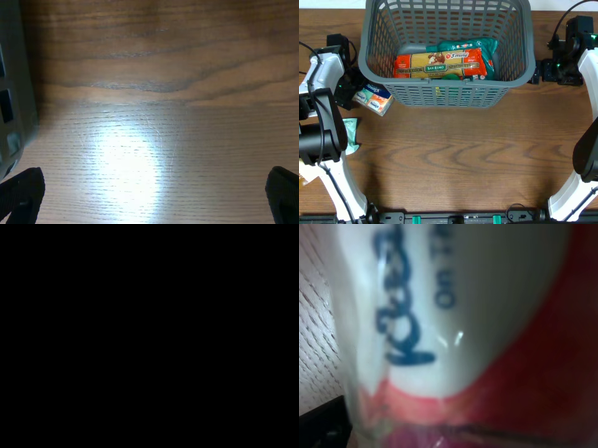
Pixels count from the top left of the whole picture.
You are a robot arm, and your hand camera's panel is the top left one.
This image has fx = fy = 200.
**How far away from the viewer does the spot at pixel (270, 77) sit? In cm, please.**
about 18.3 cm

**Compute the depth of the spot at pixel (275, 145) in camera coordinates. In cm, please.**
about 20.0 cm

**Please report the distance between the lens and the spot at pixel (41, 14). In cm, please.**
about 19.3 cm

